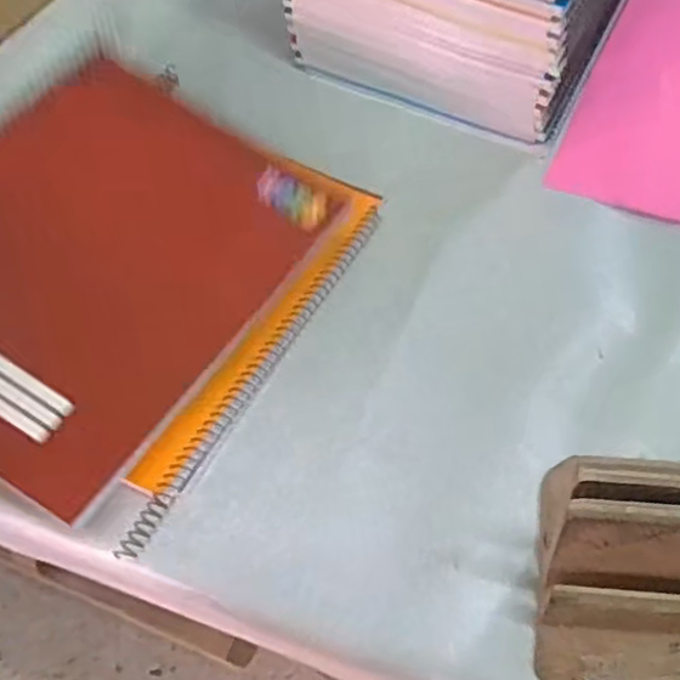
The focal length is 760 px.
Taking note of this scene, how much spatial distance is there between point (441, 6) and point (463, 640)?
1.330 feet

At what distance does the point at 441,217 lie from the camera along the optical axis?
0.549 m

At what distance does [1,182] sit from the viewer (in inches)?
21.78

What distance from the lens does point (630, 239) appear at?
52.1cm

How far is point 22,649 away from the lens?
117.7 centimetres

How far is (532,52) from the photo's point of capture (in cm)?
51.4

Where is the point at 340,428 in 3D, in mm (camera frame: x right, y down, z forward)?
(5, 57, 476)

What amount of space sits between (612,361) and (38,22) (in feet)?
1.658

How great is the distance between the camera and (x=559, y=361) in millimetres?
480

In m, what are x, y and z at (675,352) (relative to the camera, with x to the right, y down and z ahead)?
(0.221, 0.008, 0.469)

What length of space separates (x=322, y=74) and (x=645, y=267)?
287 millimetres

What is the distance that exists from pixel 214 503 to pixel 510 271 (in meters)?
0.245

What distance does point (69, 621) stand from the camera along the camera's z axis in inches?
46.39

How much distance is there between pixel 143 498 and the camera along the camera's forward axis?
0.456m

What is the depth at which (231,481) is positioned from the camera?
1.525 ft

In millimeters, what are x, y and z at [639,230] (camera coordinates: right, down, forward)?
(216, -77, 526)
